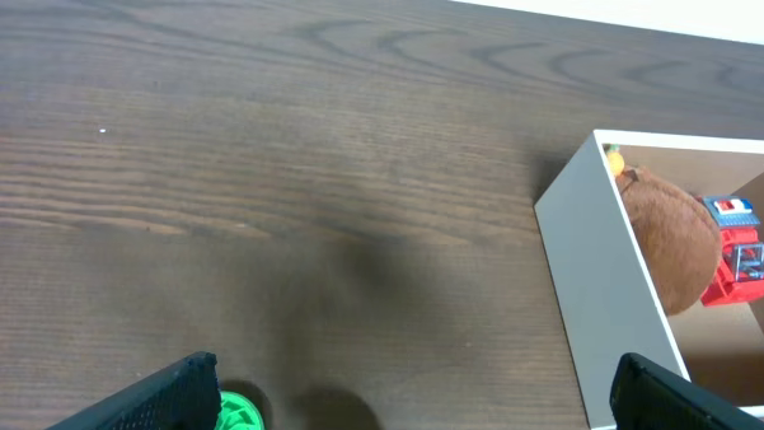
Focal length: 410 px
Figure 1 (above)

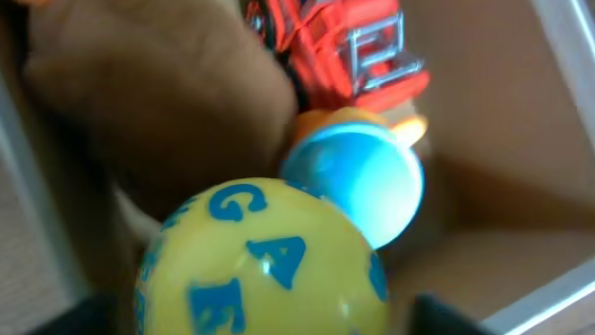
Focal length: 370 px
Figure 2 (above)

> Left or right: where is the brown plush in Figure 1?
Right.
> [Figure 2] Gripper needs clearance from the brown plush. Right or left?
Right.
